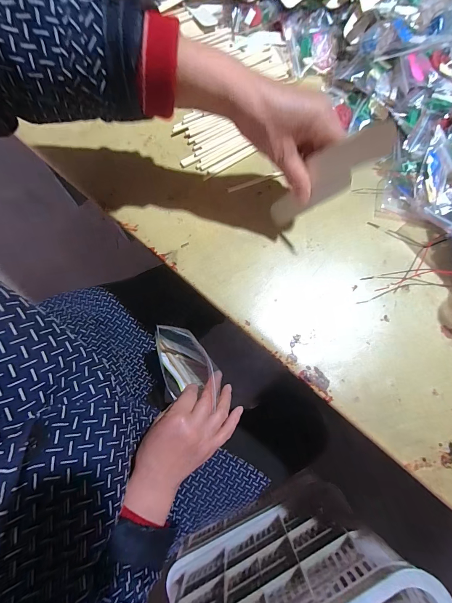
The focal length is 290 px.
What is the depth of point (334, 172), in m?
0.28
